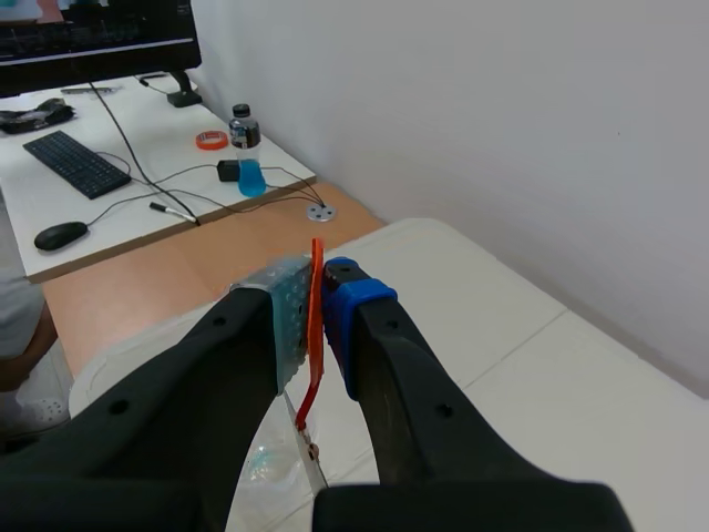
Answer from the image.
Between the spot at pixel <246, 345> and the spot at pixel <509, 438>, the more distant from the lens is the spot at pixel <509, 438>.
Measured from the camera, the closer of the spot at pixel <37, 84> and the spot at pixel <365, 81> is the spot at pixel <365, 81>.
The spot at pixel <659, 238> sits 22 inches from the camera.
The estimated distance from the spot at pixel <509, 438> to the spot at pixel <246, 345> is 16 inches.
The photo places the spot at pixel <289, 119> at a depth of 47 inches.
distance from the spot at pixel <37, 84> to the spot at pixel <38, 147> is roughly 7 inches
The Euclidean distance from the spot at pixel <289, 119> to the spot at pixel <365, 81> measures 15 inches.
